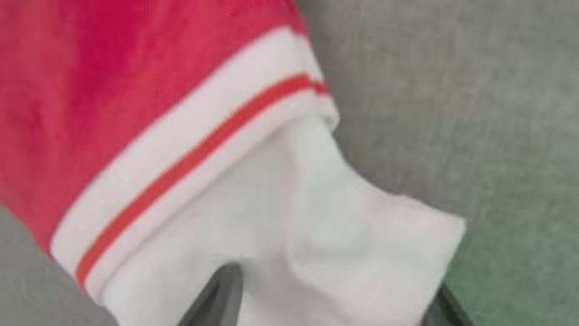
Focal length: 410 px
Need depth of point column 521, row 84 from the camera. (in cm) about 8.7 cm
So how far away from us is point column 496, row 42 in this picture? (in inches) about 3.5 in
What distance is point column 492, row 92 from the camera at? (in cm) about 8.9 cm
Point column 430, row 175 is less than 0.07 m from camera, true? no
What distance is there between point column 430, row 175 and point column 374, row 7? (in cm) about 4.1 cm
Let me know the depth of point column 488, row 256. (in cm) about 9.3 cm
